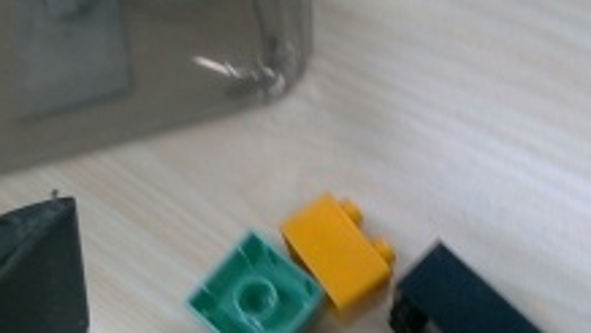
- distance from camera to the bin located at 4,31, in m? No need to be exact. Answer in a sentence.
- The camera is 0.16 metres from the bin located at 4,31.
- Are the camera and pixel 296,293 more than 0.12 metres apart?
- yes
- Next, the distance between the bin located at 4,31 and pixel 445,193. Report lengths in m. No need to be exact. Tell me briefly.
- Roughly 0.15 metres in a straight line.
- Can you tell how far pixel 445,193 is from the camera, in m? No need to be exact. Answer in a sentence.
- The camera is 0.21 metres from pixel 445,193.
